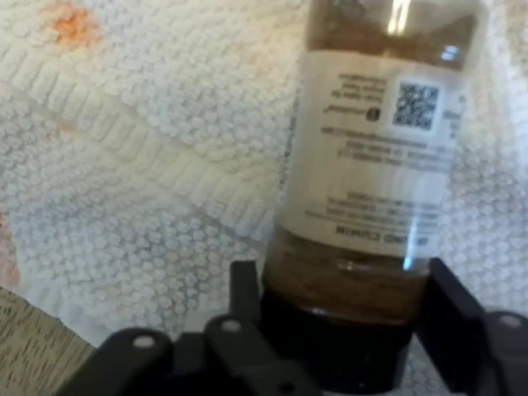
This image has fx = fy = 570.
Input: Does the label surpass 3 in in width? Reply YES or NO.
Output: NO.
Input: Let me know the depth of the towel. Report lengths in inches.
Output: About 7.6 in.
Input: Quick one: depth of the label (inches)?
Output: About 5.2 in.
Input: Judging from the image, how far is the label @ (380, 104) from the spice bottle @ (394, 30) (inches)?
Output: About 0.7 in.
